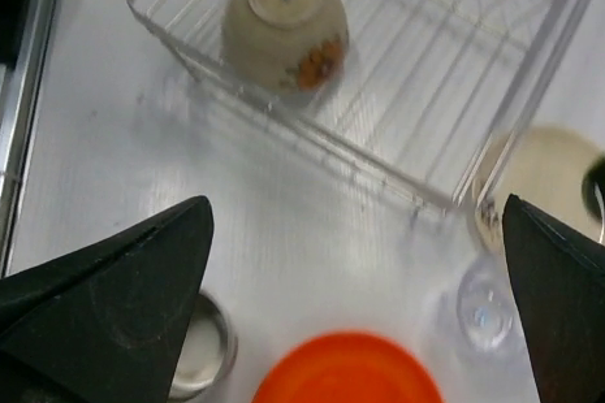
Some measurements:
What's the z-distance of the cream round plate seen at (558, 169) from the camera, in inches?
19.2 in
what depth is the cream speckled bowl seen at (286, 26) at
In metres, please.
0.411 m
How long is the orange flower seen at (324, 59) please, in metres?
0.051 m
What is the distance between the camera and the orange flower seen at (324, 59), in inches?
17.2 in
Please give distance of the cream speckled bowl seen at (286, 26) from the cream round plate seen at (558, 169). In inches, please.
11.2 in
